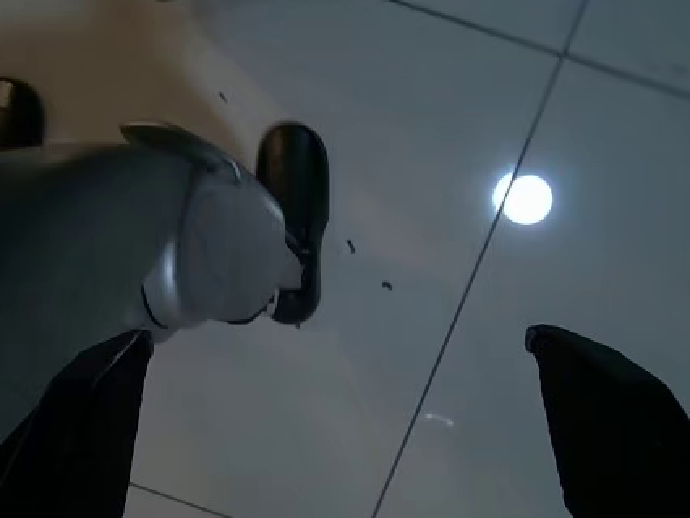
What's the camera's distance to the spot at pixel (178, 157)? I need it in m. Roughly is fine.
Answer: About 0.28 meters
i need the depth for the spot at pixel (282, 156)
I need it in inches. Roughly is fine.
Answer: About 23 inches
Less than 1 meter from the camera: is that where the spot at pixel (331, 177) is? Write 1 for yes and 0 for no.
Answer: 1
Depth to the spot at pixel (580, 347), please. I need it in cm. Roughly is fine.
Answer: About 11 centimeters
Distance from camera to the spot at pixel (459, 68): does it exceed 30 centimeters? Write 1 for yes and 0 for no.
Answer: 1
